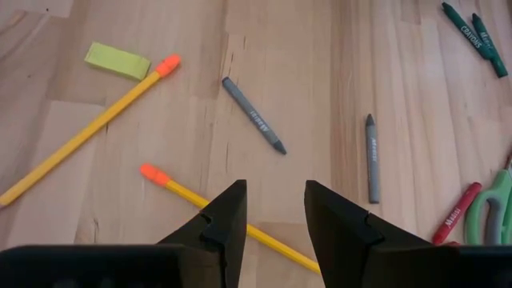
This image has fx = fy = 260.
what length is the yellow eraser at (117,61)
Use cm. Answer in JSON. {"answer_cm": 5.1}
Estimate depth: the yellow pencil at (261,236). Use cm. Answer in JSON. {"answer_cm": 20.9}
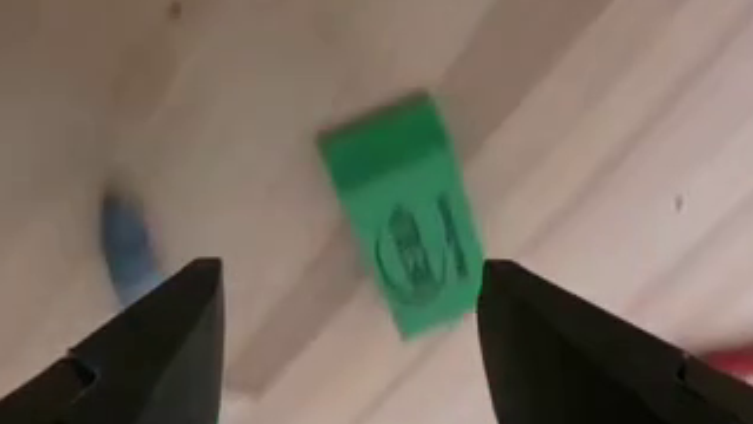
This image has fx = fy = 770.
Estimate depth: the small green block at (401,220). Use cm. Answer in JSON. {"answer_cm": 13.1}
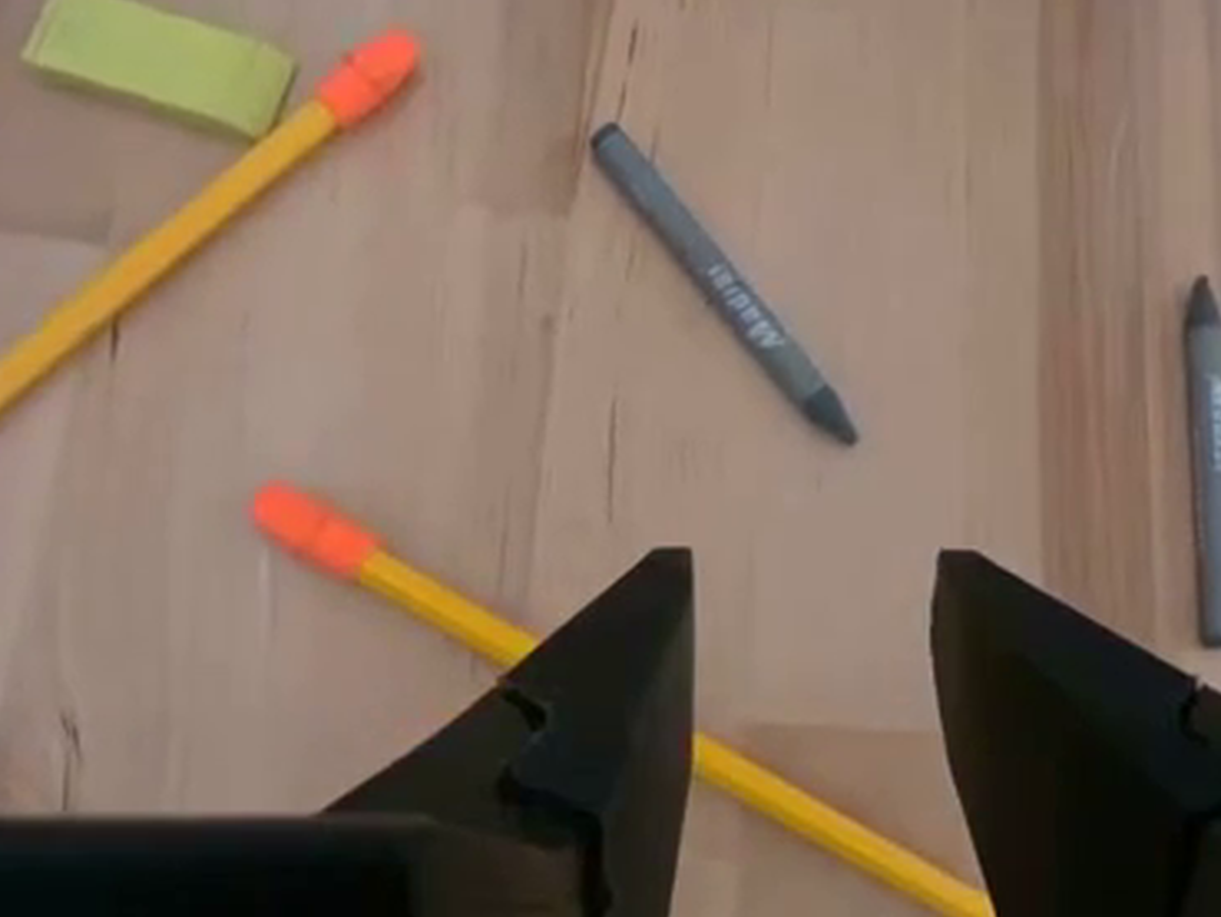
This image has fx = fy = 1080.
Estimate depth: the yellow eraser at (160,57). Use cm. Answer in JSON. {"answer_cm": 22.2}
